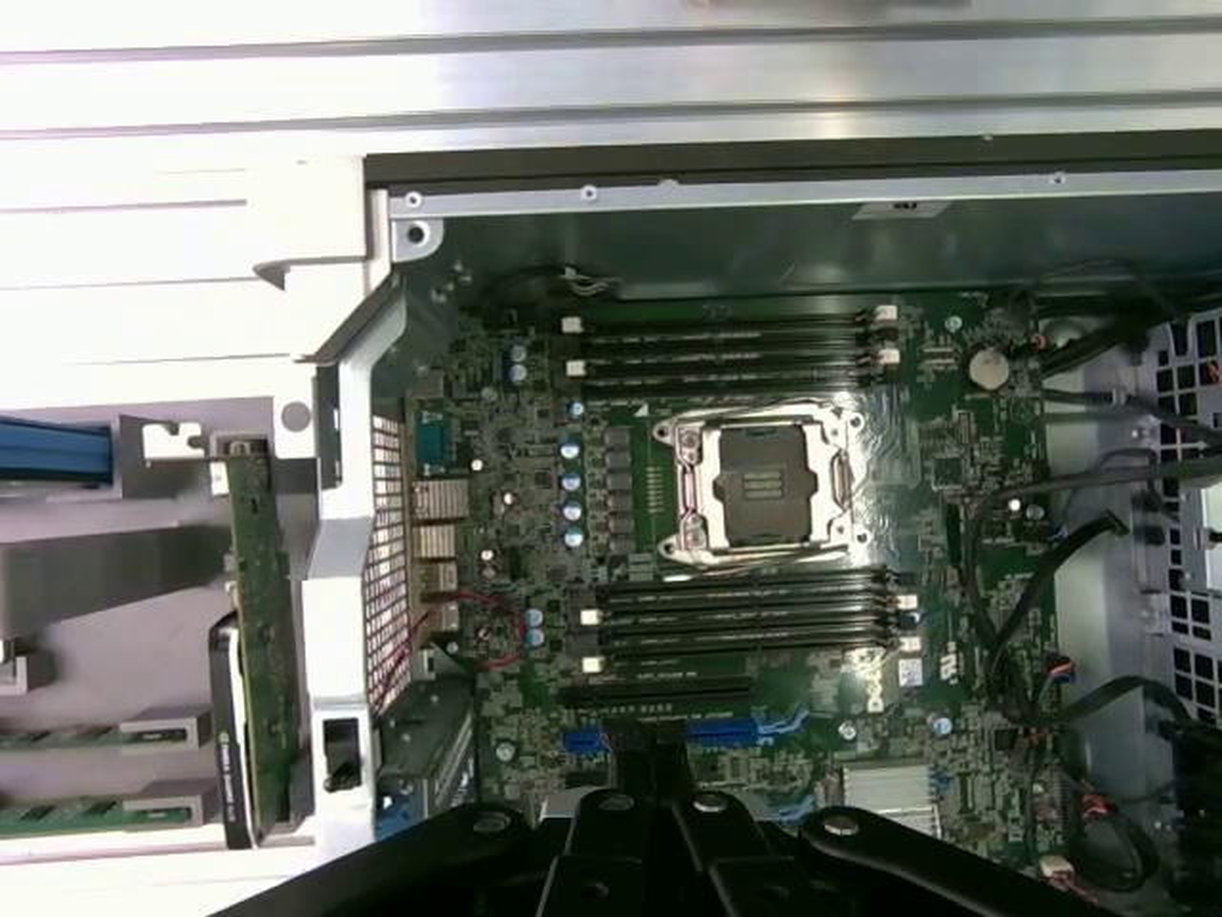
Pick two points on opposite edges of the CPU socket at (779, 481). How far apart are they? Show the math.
True size ≈ 8.3 cm
Edges: (677, 487), (851, 478)
Size in pixels = √((851 - 677)² + (487 - 478)²) = 174 px
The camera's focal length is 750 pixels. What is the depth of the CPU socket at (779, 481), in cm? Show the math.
Distance from the camera = focal length · true size / size in pixels = 750 · 8.3 / 174 = 35.8 cm
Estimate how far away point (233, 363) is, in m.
0.374
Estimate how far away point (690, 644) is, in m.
0.356
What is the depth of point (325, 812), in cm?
20.5
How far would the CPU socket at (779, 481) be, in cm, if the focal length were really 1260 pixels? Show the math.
Distance from the camera = focal length · true size / size in pixels = 1260 · 8.3 / 174 = 60.1 cm
